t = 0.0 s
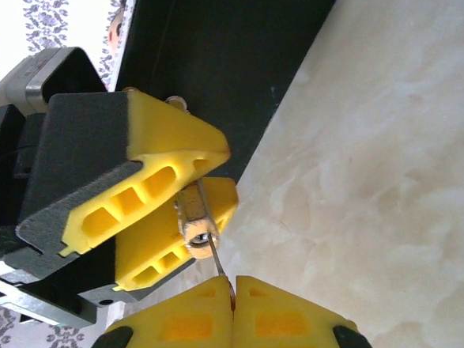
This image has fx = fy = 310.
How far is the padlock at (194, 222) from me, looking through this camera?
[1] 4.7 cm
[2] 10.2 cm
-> [2]
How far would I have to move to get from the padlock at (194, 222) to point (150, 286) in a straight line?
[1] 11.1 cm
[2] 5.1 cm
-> [2]
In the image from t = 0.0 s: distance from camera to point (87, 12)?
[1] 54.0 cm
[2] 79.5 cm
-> [1]
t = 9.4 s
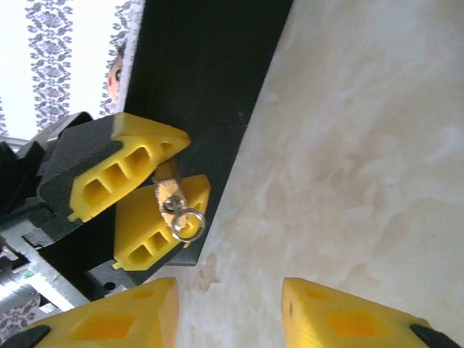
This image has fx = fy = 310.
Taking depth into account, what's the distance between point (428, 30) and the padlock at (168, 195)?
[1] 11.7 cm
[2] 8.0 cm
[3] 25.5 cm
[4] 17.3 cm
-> [1]
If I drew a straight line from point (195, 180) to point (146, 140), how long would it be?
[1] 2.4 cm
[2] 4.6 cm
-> [2]
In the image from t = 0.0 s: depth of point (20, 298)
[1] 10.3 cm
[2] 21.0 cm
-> [1]
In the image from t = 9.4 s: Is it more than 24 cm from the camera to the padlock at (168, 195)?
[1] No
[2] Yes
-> [1]
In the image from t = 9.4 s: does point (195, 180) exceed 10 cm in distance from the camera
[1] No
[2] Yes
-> [2]
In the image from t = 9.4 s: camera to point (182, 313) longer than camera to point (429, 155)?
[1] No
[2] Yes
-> [2]
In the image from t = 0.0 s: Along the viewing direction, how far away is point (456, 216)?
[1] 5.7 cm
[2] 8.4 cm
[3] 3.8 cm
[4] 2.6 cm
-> [2]
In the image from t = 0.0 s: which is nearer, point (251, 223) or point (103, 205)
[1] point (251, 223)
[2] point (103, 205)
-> [2]
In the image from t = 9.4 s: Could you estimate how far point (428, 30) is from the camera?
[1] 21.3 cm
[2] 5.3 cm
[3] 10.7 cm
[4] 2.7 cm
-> [3]
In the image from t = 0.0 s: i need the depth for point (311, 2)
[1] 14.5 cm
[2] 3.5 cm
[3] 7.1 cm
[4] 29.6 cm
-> [1]
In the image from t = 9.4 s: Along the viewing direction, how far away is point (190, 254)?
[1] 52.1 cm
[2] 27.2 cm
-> [2]
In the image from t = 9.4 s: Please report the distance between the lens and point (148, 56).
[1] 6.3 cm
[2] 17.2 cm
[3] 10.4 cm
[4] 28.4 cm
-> [2]
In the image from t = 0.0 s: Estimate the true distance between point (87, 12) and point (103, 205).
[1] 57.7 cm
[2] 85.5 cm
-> [1]
